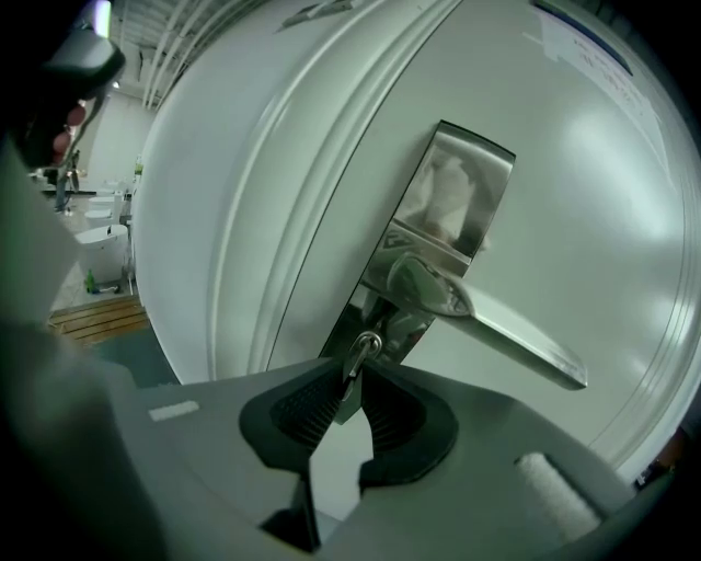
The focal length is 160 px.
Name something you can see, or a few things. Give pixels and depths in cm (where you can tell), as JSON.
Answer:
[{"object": "steel lock plate", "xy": [454, 197], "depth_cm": 9.7}, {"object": "lever handle", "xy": [515, 335]}, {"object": "key", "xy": [360, 348], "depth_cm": 14.0}]

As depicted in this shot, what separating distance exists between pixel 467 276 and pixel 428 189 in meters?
0.068

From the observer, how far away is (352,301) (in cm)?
13.5

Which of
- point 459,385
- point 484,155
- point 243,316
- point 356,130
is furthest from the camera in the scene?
point 243,316

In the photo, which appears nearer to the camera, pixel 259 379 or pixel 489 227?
pixel 259 379

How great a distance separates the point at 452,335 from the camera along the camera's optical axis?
11.7 cm

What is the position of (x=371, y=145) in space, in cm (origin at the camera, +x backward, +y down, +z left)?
(-11.8, -11.3, -1.6)

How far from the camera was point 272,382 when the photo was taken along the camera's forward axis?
6.4 centimetres

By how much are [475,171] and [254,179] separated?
0.637 feet

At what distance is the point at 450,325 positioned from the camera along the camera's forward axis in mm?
117

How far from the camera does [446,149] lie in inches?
3.64

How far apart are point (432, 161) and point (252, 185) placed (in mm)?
165

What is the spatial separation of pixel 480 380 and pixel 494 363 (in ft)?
0.068

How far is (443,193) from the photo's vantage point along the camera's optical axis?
9.9 cm

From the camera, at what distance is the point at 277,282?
0.163 meters

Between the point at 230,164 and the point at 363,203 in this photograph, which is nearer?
the point at 363,203

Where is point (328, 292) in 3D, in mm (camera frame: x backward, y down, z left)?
(-148, 12, 23)

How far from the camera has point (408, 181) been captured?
11.3 centimetres
